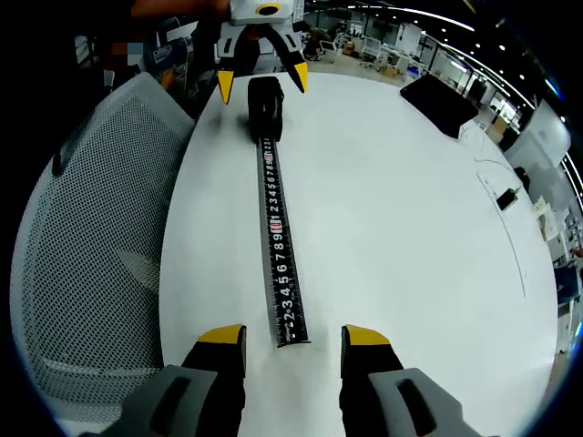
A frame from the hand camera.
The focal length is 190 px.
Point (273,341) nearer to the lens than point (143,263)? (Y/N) Y
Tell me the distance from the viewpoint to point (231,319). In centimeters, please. 14.7
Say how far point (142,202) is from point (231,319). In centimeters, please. 18.7
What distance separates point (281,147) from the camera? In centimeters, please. 24.4
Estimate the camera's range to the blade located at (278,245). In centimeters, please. 16.7
